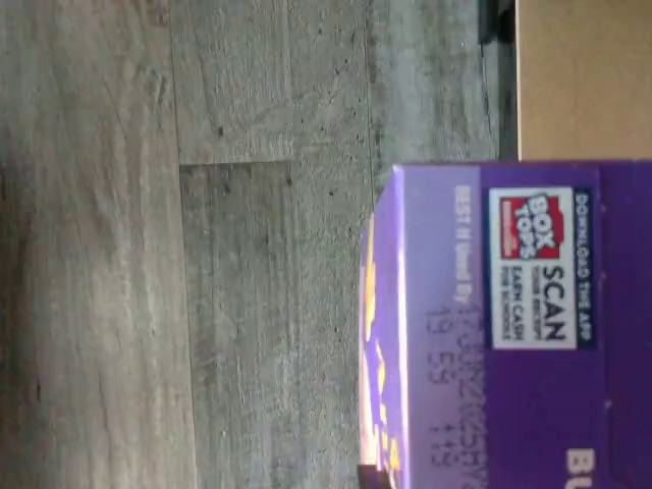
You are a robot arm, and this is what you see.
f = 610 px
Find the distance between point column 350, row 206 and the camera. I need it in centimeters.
45.8 cm

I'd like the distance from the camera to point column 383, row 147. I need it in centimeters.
45.8 cm

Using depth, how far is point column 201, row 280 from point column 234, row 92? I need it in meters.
0.141 m

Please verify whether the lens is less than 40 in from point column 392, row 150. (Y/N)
Y

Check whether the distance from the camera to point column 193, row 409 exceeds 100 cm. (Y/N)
N

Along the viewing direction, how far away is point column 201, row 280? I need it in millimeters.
455 mm

